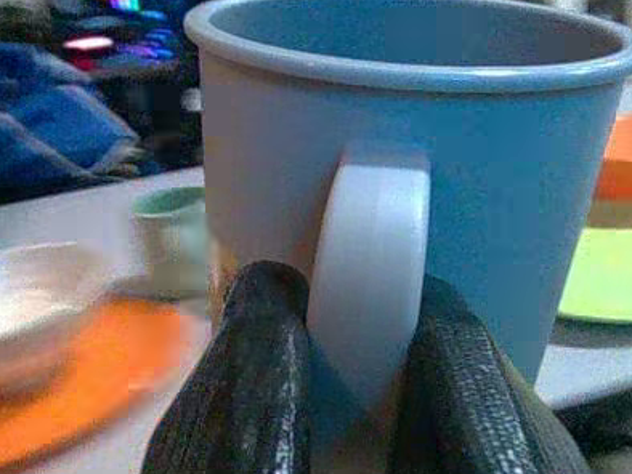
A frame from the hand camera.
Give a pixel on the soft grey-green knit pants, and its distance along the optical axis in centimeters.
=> I don't see the soft grey-green knit pants anywhere in the frame.
What distance separates the spot at (589, 148) from the spot at (278, 324)? Reply in plain English.
=> ~6.2 cm
Locate a small pale green cup and estimate the distance from the camera (centimeters).
=> (170, 239), 49.8 cm
Looking at this photo, what's the depth of the blue plastic mug near (421, 159)? Reply in plain English.
=> Roughly 9.0 cm from the viewpoint.
Given the spot at (185, 405) and the spot at (470, 138), return the one farther from the camera. Reply in plain English.
=> The spot at (470, 138) lies farther out.
